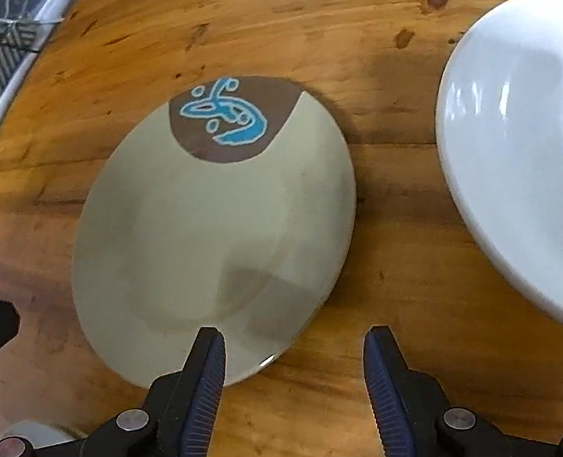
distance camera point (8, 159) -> 33.7 cm.
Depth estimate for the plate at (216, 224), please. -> 18.7 cm.
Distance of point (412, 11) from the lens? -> 19.4 cm.
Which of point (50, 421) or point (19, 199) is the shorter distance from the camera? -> Point (50, 421).
